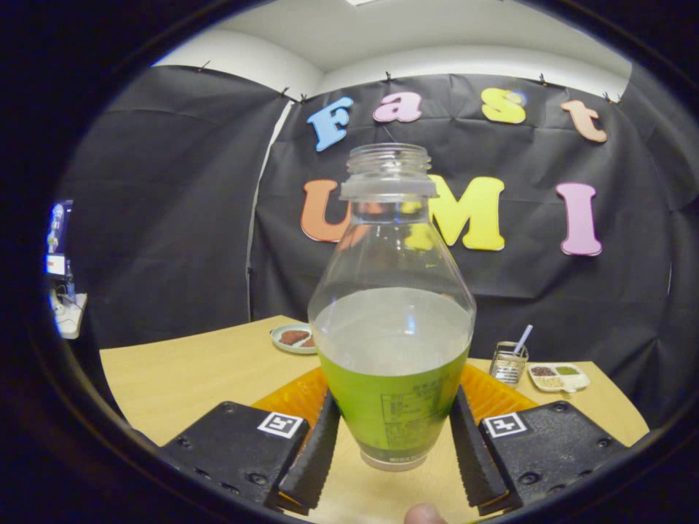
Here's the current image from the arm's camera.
From the surface at (523,276), how far is the surface at (359,247) in inches? Digits only. 26.9
From the surface at (528,208), how far is the surface at (228,379) in inches? Digits only. 37.9
From the surface at (414,392), how far is the surface at (381,237) in inches? Digits only. 2.7
I want to know how far the surface at (381,237) is from the camera. In inches, please. Digits only. 3.3
